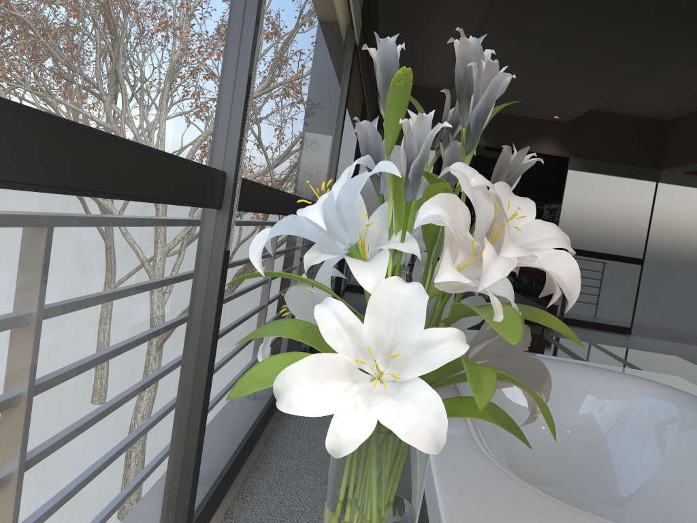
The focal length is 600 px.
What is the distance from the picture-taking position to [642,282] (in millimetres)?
4043

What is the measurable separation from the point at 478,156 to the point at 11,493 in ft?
10.8

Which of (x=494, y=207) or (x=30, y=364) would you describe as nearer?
(x=494, y=207)

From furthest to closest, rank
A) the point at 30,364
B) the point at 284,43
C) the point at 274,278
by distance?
the point at 284,43 → the point at 274,278 → the point at 30,364

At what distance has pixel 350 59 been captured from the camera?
402 centimetres

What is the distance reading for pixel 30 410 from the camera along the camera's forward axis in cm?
312

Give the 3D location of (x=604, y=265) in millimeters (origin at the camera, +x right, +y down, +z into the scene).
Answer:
(1715, 70, 4049)

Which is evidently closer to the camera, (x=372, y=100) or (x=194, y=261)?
(x=194, y=261)

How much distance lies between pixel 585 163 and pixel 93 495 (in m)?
3.55

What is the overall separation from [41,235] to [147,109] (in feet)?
40.3

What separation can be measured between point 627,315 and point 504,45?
199cm

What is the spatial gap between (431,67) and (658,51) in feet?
4.85

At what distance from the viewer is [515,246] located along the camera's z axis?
725mm

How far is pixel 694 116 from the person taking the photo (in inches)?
156

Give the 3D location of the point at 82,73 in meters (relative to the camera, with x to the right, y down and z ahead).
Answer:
(-3.81, -2.61, 8.66)

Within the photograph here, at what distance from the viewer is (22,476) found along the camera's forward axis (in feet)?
9.78

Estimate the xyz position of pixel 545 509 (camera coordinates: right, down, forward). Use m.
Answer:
(0.39, 0.50, 1.19)

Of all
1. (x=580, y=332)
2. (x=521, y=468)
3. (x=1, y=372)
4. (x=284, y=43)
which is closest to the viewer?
(x=1, y=372)

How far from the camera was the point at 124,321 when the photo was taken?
1.69m

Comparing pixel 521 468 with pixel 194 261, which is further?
pixel 521 468

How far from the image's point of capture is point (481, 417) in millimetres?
772

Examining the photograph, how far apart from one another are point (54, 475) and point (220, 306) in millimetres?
647

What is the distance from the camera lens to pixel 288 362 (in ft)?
2.38
